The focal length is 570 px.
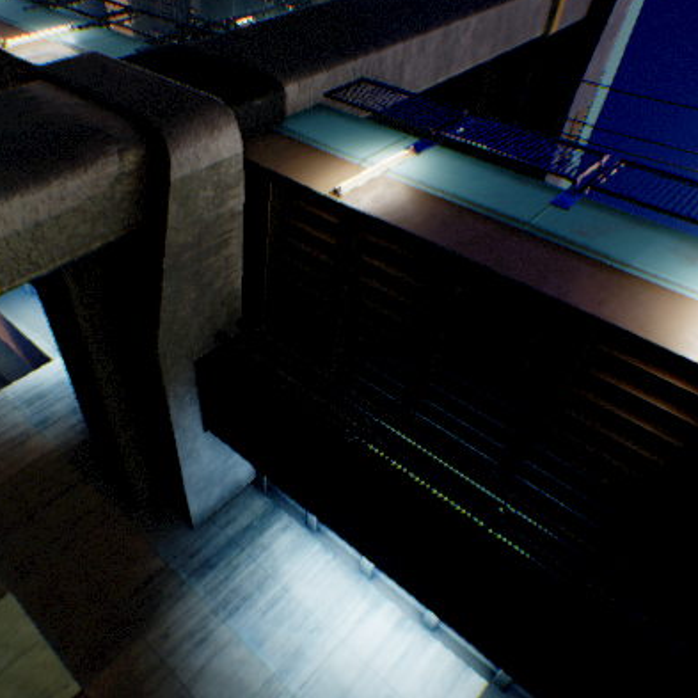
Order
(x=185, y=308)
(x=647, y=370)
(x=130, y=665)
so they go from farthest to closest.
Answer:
(x=130, y=665) → (x=185, y=308) → (x=647, y=370)

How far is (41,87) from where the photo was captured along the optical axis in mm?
9083

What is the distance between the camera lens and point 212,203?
9.10 m

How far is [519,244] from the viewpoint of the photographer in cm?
799

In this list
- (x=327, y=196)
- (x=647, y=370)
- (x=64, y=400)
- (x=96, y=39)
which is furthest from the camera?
(x=64, y=400)

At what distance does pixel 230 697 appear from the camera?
11.1 meters

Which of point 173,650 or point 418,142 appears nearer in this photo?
point 418,142

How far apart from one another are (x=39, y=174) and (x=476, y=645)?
31.6 ft

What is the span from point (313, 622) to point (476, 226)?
9.25 m

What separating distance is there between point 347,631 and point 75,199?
1037 cm

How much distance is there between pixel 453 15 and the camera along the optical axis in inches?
539

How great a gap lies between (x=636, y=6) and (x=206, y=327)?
19806mm

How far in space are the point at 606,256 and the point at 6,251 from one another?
7.84 meters

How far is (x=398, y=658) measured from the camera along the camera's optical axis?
12152 millimetres

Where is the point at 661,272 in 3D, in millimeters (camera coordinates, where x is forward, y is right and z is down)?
(7664, 3769, -912)

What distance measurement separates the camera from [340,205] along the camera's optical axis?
8513mm

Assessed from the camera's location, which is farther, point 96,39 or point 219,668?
point 96,39

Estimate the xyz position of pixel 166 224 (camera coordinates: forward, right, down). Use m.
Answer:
(8.54, -2.83, -1.90)

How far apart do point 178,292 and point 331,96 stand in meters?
4.75

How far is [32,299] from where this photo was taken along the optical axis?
1980 centimetres

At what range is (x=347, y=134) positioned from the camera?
10.2 meters

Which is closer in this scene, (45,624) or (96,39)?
(45,624)

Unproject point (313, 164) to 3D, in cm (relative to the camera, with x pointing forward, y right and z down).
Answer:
(934, -63, -295)
